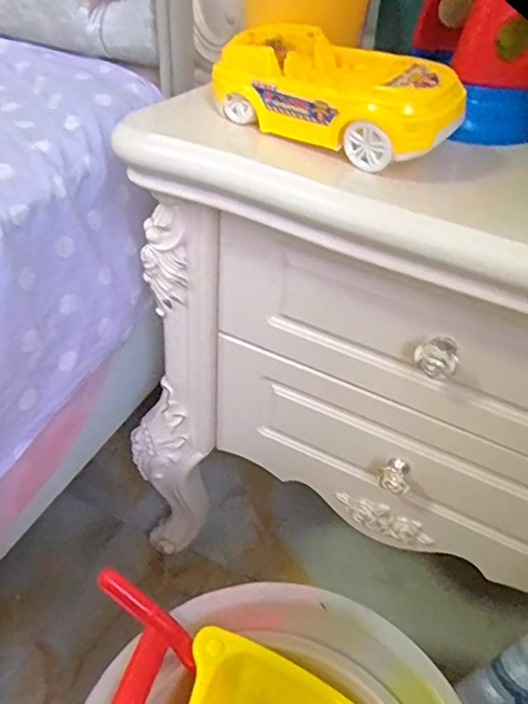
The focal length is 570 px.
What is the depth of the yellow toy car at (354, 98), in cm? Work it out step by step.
Edges: (214, 63), (454, 132)
Real size ≈ 18.0 cm
Size in pixels = √((454 - 214)² + (132 - 63)²) = 250 px
Depth = focal length × real size / size in pixels = 570 × 18.0 / 250 = 41.0 cm
